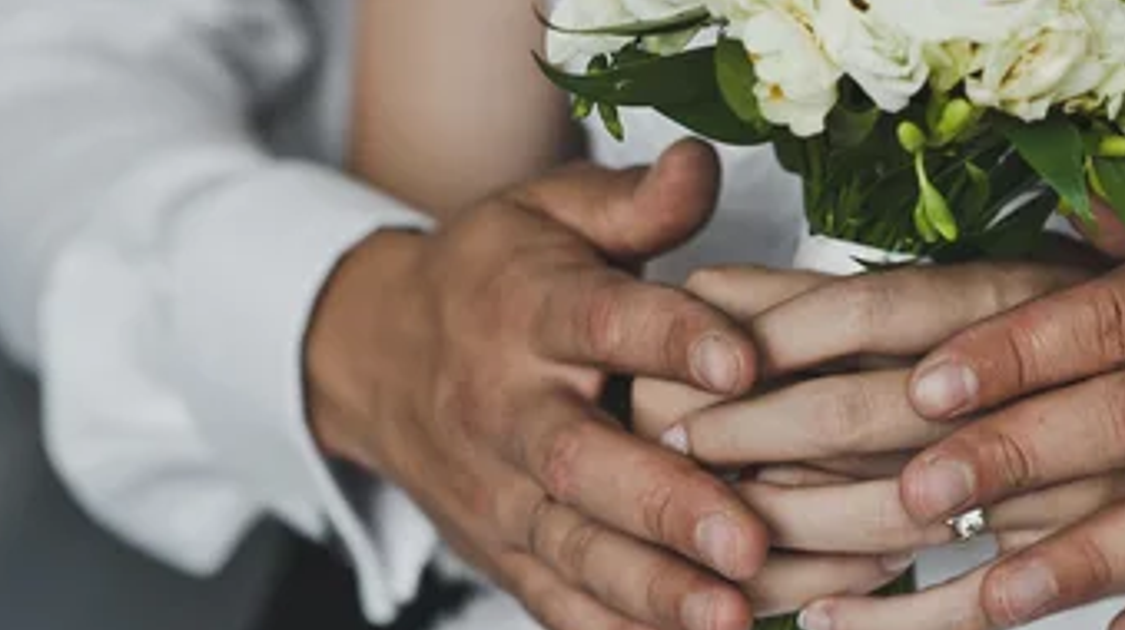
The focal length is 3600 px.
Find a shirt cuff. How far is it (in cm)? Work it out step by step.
Pixel: (263, 363)
Endpoints: (240, 187), (373, 621)
Size in the image = √((373 - 240)² + (621 - 187)²) = 454 px
Actual size ≈ 11.9 cm
Depth = focal length · actual size / size in the image = 3600 · 11.9 / 454 = 94.4 cm
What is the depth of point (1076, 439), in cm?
77.3
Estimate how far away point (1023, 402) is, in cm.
77.8
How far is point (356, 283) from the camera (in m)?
0.928
